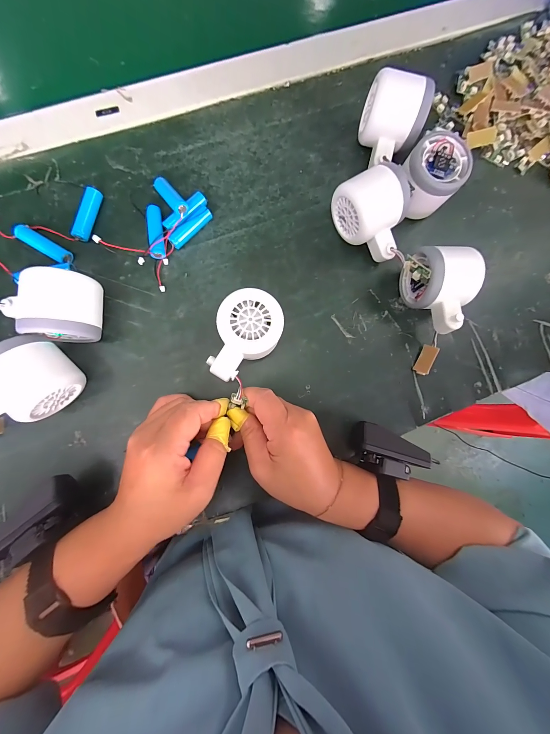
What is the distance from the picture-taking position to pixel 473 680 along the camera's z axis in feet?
0.52

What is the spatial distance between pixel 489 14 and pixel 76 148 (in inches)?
19.76

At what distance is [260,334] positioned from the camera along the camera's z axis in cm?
23.5

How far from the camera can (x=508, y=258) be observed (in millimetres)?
312

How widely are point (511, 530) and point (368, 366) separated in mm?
192

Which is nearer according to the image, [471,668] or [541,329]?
[471,668]

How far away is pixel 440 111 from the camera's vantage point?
0.32 metres

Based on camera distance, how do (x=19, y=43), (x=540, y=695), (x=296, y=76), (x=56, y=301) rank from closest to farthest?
(x=540, y=695), (x=56, y=301), (x=296, y=76), (x=19, y=43)

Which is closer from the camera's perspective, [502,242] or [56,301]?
[56,301]

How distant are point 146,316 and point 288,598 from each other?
281 mm

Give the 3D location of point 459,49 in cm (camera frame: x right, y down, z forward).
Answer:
(21.9, -37.8, 32.3)

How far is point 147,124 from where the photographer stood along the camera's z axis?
28.6 centimetres

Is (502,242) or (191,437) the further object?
(502,242)

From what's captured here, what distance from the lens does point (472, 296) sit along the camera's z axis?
0.851 feet

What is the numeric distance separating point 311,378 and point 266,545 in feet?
0.55

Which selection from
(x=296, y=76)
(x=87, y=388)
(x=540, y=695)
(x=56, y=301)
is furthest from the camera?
(x=296, y=76)

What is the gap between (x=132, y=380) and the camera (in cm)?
27.2

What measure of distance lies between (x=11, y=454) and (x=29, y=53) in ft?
2.20

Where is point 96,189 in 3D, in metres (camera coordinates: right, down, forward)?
(-0.181, -0.180, 0.276)

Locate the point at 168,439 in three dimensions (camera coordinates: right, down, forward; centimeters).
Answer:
(-7.7, 5.2, 19.5)

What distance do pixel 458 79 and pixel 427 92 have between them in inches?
4.70

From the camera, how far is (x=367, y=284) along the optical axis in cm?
30.0

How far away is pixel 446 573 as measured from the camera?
0.24m
